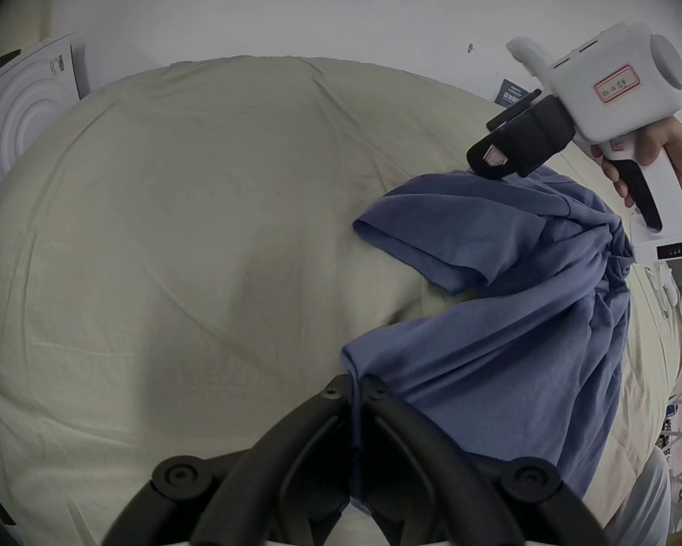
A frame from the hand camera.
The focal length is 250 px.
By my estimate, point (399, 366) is 11.4 cm from the camera.
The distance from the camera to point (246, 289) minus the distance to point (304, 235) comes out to -2.5 cm.
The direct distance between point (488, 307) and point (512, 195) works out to 9.6 cm.
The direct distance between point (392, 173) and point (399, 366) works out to 16.3 cm.
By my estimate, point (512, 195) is 15.2 cm from the camera.
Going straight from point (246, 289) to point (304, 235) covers 4.9 cm.
